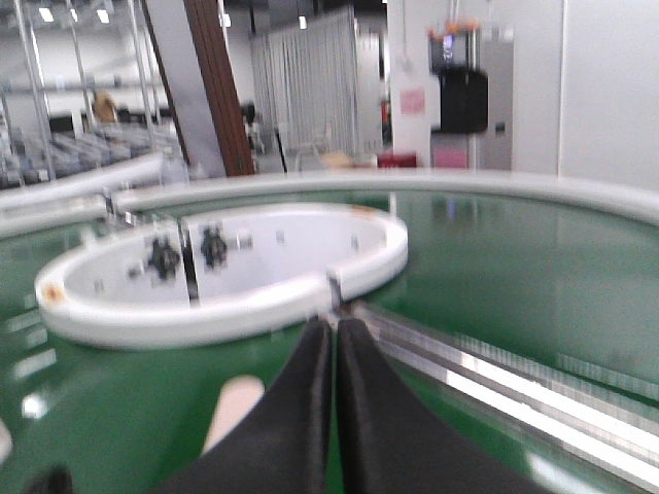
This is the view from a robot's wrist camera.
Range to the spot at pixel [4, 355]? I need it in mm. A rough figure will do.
662
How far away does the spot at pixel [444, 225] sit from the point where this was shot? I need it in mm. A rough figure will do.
1121
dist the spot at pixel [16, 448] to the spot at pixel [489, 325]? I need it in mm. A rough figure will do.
518
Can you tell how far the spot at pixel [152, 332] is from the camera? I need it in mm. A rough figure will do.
630
